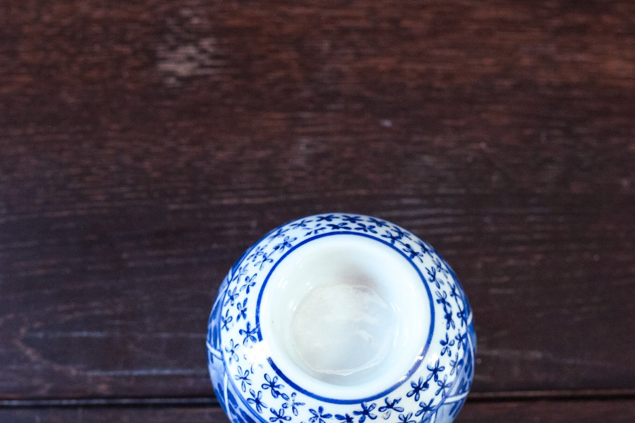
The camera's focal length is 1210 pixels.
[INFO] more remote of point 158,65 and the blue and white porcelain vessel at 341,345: Point 158,65
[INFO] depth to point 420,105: 53.0 centimetres
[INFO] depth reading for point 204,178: 51.2 centimetres
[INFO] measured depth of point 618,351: 48.0 centimetres
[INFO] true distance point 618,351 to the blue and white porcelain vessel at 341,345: 12.0 centimetres
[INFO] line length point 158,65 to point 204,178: 5.9 centimetres
